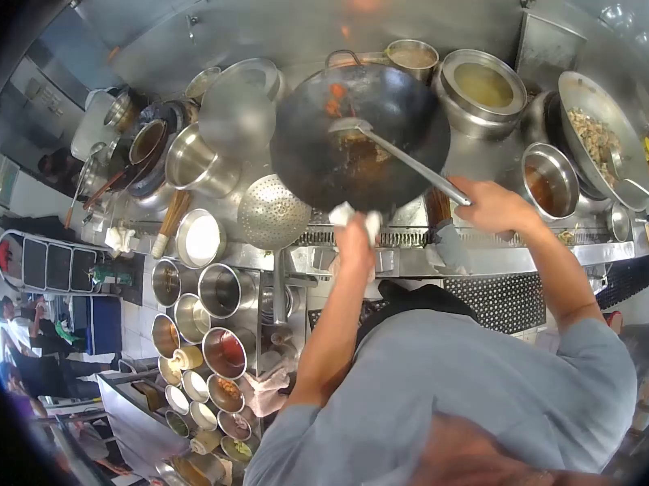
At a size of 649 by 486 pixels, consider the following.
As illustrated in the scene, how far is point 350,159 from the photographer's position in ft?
2.091

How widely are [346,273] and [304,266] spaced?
0.308 meters

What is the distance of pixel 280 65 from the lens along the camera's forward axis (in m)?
0.972

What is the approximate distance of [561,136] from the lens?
1.611 feet

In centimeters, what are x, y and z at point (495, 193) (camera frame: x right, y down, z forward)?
(23.1, -6.4, 27.6)

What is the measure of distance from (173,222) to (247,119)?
47.0 centimetres

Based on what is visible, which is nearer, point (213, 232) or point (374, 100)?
point (374, 100)

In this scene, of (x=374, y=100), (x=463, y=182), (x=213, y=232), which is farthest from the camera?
(x=213, y=232)

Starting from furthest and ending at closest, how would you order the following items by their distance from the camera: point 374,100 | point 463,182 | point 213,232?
point 213,232
point 374,100
point 463,182

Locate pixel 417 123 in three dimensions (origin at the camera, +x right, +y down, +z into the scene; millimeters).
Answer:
(229, -297, 540)

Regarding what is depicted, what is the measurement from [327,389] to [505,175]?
781 mm

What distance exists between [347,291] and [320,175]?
1.082ft

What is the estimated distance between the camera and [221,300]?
2.360ft

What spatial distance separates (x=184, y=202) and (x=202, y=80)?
564 mm

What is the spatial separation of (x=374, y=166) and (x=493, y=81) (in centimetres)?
68.7

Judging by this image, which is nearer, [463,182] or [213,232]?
[463,182]

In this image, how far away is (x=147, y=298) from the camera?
1718mm

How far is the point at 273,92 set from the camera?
0.778 meters

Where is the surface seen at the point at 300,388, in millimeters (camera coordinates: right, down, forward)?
(-42, 227, 339)

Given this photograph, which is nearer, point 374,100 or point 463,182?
point 463,182

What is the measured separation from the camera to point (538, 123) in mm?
567

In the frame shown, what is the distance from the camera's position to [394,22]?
2.343 ft

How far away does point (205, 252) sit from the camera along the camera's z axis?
700 millimetres
